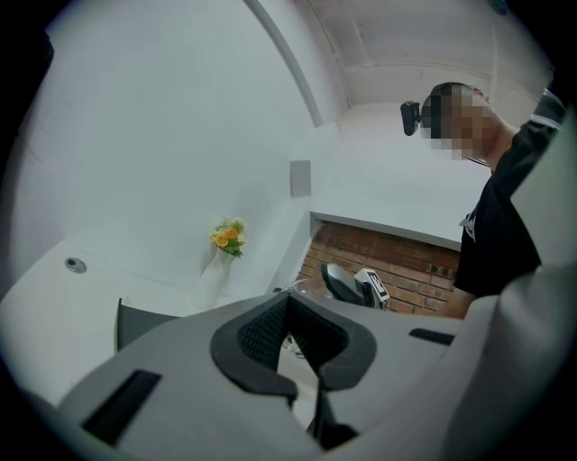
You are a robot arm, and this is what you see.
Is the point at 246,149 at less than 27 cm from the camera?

no

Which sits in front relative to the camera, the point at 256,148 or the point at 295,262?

the point at 256,148

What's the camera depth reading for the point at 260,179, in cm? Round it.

approx. 64 cm

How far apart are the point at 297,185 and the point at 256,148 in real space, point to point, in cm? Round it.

approx. 33 cm

